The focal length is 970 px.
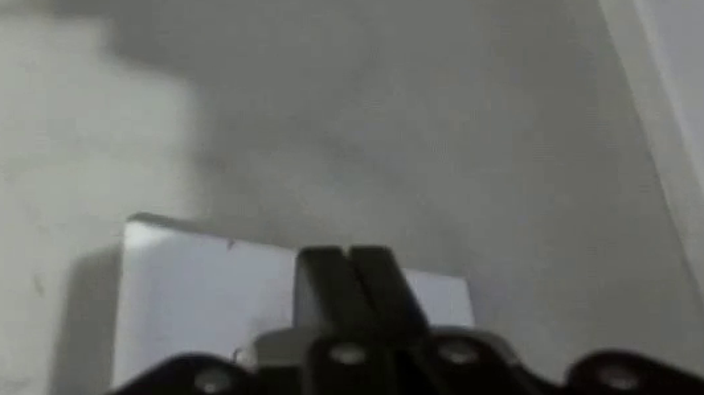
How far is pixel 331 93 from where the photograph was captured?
0.848ft

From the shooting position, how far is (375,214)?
0.238m

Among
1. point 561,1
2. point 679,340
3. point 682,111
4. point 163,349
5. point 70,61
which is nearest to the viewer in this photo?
point 163,349

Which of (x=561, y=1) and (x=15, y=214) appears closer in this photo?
(x=15, y=214)

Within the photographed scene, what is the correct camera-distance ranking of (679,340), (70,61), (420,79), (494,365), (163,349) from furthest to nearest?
(420,79)
(679,340)
(70,61)
(163,349)
(494,365)

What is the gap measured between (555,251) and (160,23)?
0.116 m

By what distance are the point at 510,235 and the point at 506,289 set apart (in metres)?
0.017

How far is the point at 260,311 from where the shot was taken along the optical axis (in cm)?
20.6

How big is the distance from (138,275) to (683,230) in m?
0.152

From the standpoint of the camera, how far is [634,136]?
0.973 ft

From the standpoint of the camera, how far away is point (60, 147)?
8.39 inches

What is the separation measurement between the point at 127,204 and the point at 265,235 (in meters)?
0.032

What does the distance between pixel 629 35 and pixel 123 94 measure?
0.546 feet

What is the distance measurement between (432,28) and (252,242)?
10.5 cm

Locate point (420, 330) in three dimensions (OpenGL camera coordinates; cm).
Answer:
(0.9, -1.9, -14.1)

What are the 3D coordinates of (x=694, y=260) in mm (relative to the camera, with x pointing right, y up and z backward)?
(87, -17, -271)

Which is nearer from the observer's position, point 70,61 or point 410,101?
point 70,61

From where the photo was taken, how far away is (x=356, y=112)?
10.15 inches

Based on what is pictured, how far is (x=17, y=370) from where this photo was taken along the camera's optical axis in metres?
0.178

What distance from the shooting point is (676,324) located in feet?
0.840

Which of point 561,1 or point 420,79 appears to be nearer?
point 420,79

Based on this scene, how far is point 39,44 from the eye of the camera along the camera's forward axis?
0.751 feet

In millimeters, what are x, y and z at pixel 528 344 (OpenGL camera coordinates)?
(40, -34, -233)
